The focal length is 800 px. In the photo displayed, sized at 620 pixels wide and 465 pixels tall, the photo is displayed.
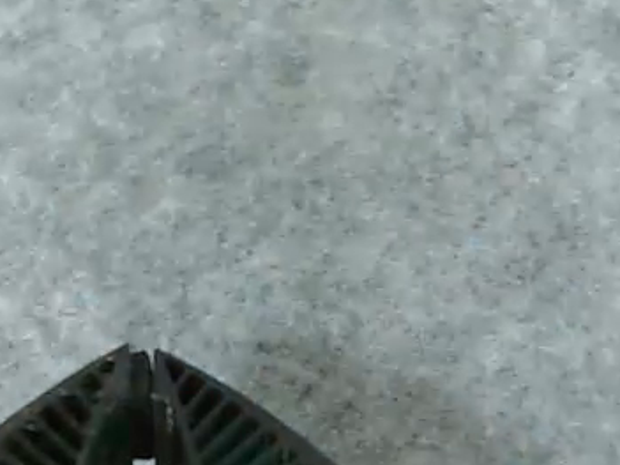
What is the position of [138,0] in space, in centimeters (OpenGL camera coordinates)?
(-3.1, 4.3, -14.7)

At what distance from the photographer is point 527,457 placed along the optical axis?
0.15 m

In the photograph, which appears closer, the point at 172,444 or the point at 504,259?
the point at 172,444

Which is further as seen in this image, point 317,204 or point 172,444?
point 317,204

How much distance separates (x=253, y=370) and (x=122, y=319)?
2.6 cm

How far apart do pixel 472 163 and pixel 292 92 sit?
37mm

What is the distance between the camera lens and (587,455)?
158mm

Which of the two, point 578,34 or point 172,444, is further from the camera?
point 578,34

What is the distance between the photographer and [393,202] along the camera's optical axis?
0.506 feet

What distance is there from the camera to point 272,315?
0.484 ft

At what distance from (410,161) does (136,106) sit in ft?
0.17

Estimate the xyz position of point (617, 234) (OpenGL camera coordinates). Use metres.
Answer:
(0.058, -0.001, -0.163)

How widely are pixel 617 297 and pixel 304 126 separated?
68 millimetres

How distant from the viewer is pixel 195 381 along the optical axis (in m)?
0.12

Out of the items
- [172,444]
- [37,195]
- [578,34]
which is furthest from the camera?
[578,34]

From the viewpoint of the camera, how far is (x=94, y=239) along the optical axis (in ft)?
0.47

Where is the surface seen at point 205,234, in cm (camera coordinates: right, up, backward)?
(-1.9, 0.0, -14.6)

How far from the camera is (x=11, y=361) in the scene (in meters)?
0.14

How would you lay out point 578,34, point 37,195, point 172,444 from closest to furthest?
point 172,444 < point 37,195 < point 578,34

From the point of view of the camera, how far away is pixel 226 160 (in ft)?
0.49

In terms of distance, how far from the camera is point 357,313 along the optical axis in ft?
0.49

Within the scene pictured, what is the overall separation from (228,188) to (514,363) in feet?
0.21

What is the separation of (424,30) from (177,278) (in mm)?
66
